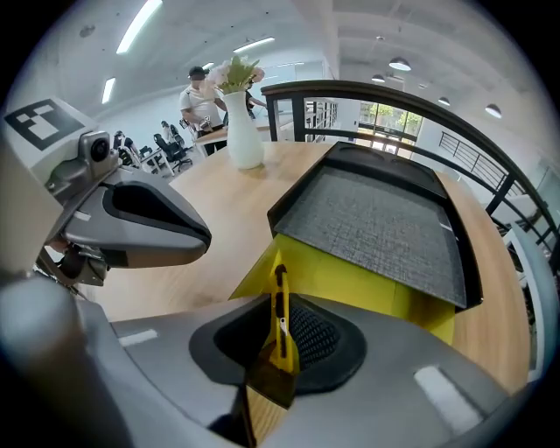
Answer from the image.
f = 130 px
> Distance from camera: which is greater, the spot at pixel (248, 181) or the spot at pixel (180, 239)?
The spot at pixel (248, 181).
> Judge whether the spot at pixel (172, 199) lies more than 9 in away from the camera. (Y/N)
N.
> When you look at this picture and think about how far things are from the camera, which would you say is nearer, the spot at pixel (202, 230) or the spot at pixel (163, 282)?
The spot at pixel (202, 230).
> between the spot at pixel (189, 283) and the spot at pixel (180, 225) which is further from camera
The spot at pixel (189, 283).
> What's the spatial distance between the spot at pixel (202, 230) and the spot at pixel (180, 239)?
About 0.9 in.
